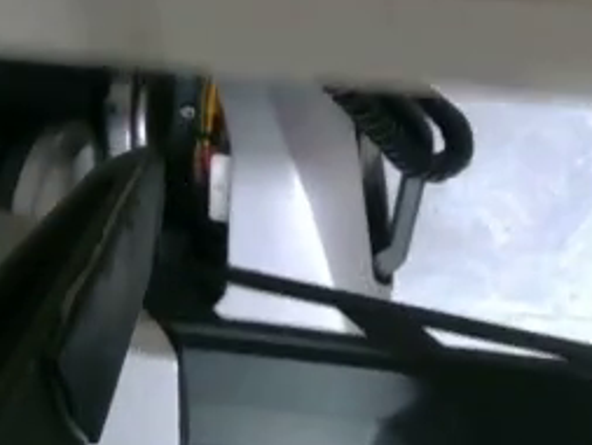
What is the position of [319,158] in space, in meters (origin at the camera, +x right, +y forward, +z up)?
(0.019, 0.568, 0.048)

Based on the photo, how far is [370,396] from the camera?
0.318 meters

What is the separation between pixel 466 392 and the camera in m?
0.312

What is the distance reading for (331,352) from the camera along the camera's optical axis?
0.312 metres

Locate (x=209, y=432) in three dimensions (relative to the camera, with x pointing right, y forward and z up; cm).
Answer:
(-3.5, 33.6, -8.8)

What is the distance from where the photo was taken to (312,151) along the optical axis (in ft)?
1.836

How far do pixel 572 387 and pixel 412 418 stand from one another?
2.64 inches

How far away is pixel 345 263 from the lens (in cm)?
60.7

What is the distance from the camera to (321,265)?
1.907ft

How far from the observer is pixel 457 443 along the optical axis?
0.325m

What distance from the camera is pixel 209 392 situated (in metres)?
0.324

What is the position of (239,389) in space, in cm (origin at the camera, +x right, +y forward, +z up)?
(-2.2, 32.3, -6.8)

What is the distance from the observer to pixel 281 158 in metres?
0.543
